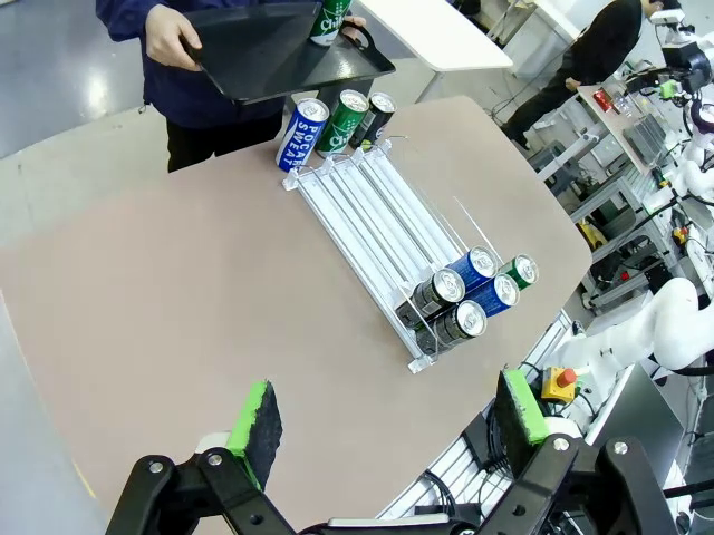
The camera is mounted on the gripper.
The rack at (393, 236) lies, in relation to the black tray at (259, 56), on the right side of it in the image.
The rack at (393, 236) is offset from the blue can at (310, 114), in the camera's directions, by 133 mm to the right, 177 mm down and 122 mm forward.
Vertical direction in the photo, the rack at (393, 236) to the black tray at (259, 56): up.
